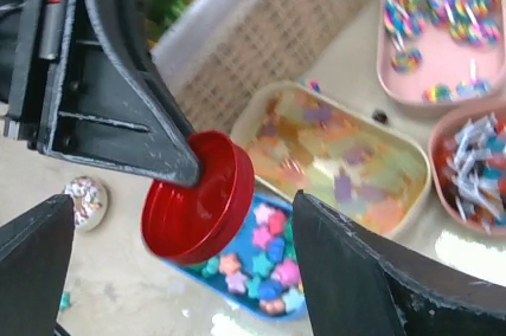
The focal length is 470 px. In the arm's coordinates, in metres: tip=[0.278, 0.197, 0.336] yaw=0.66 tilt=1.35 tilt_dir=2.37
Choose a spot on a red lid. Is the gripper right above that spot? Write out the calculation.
Red lid: pixel (190, 225)
Going straight down, the gripper lands at: (379, 299)
Error right in the picture: about -0.037 m
Error up in the picture: about 0.013 m
Picture right, in the arm's axes = (cos(yaw), sin(yaw)) = (cos(0.66), sin(0.66)) = (0.790, 0.613)
Picture up, in the arm's axes = (-sin(yaw), cos(yaw)) = (-0.613, 0.790)
Move = error right * picture right + error up * picture up = -0.037 * (0.790, 0.613) + 0.013 * (-0.613, 0.790) = (-0.037, -0.012) m
New position = tip + move = (0.278, 0.197) + (-0.037, -0.012) = (0.241, 0.185) m
Length of the move = sqrt((-0.037)^2 + (-0.012)^2) = 0.039 m
Lined up (within 0.02 m)? 0.039 >= 0.02, so no
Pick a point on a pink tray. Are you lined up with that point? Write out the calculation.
Pink tray: pixel (448, 59)
Going straight down, the gripper lands at: (379, 299)
Error right in the picture: about 0.099 m
Error up in the picture: about 0.206 m
Picture right, in the arm's axes = (cos(yaw), sin(yaw)) = (cos(0.66), sin(0.66)) = (0.790, 0.613)
Picture up, in the arm's axes = (-sin(yaw), cos(yaw)) = (-0.613, 0.790)
Move = error right * picture right + error up * picture up = 0.099 * (0.790, 0.613) + 0.206 * (-0.613, 0.790) = (-0.048, 0.223) m
New position = tip + move = (0.278, 0.197) + (-0.048, 0.223) = (0.230, 0.420) m
Length of the move = sqrt((-0.048)^2 + 0.223^2) = 0.228 m
Lined up (within 0.02 m)? 0.228 >= 0.02, so no
